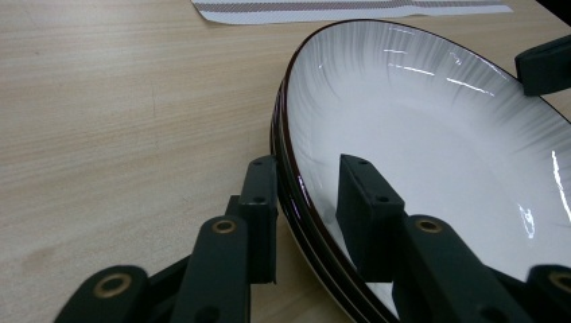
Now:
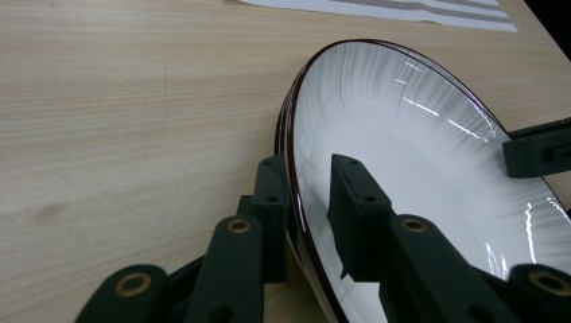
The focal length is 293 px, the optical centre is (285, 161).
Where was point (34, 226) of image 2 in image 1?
[22, 275]
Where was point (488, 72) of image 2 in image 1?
[490, 53]
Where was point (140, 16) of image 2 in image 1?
[124, 51]
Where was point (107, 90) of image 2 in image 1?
[94, 125]
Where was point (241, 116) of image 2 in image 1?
[236, 131]
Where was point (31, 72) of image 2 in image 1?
[17, 117]
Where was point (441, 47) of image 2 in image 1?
hidden
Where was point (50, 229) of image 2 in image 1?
[40, 275]
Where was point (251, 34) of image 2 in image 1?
[237, 52]
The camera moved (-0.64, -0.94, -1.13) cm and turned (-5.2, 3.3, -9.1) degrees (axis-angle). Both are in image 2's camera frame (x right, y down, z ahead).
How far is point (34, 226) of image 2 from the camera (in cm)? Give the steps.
Match in image 1: (22, 275)
Lens distortion: small
Corrected for the turn = (22, 275) rotated by (5.2, -3.3, 9.1) degrees = (-16, 206)
Parallax in x = -16 - 34 = -50 px
Pixels from centre = -16 - 285 = -301 px
Depth = (focal length * move right - pixels from centre * move ahead) / parallax = (293 * (-0.64) - (-301) * (-1.13)) / (-50) = (-187.52 - 340.13) / (-50) = -527.65 / (-50) = 10.6 cm
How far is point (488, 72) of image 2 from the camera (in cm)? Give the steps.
Match in image 1: (490, 53)
Lens distortion: small
Corrected for the turn = (490, 53) rotated by (5.2, -3.3, 9.1) degrees = (488, 60)
Parallax in y = 60 - 72 = -12 px
Pixels from centre = 60 - 161 = -101 px
Depth = (focal length * move down - pixels from centre * move ahead) / parallax = (293 * (-0.94) - (-101) * (-1.13)) / (-12) = (-275.42 - 114.13) / (-12) = -389.55 / (-12) = 32.5 cm
